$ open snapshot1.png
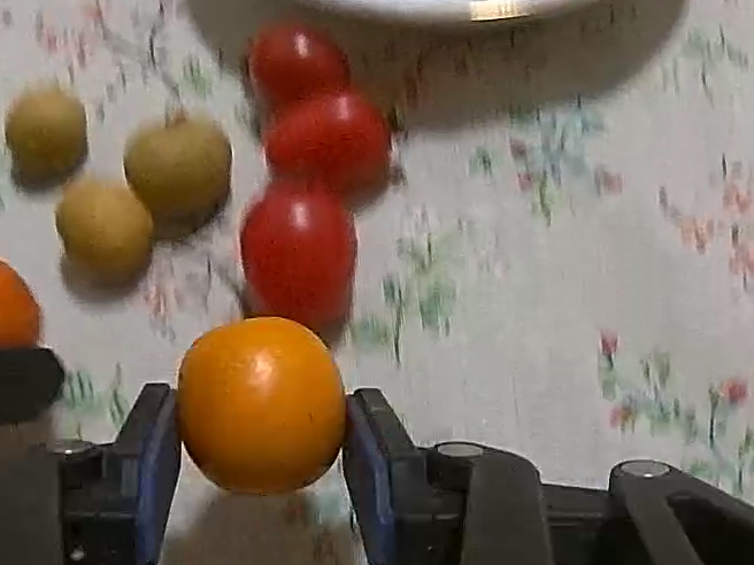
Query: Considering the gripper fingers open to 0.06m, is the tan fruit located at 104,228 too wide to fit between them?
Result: No
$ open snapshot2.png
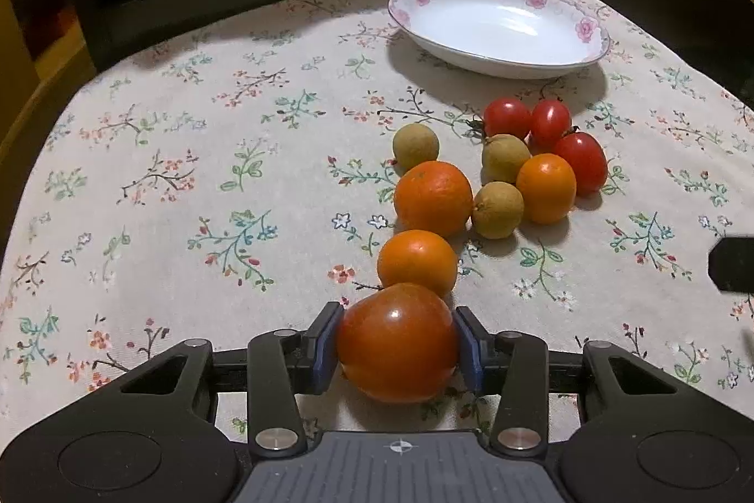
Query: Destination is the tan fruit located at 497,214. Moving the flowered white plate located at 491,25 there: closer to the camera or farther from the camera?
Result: Closer
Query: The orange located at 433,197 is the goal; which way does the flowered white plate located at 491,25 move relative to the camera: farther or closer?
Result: Closer
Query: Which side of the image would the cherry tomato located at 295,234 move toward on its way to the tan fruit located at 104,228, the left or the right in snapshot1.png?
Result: Left
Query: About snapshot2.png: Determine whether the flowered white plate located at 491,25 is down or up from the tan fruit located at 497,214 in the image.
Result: Up
